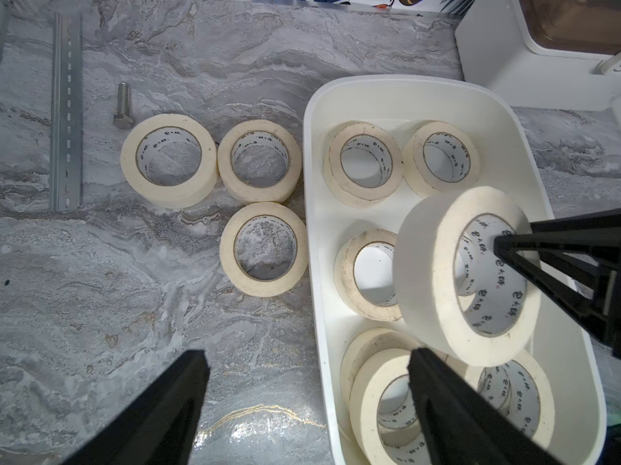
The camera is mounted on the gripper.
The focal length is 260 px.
Operator: Find the distance between the point at <424, 220> and the camera. Answer in m.
Robot: The point at <424, 220> is at a depth of 0.190 m.
Operator: How far into the scene is the point at <475, 397>, counting from the camera? Answer in m.
Robot: The distance from the camera to the point at <475, 397> is 0.069 m.
Operator: From this vantage point, how far off is the point at <209, 20>? Answer in m.
Robot: The camera sees the point at <209, 20> at a depth of 0.426 m.
Operator: Please tell me the depth of the point at <176, 328> as seen from the camera. Answer in m.
Robot: The z-distance from the camera to the point at <176, 328> is 0.326 m.
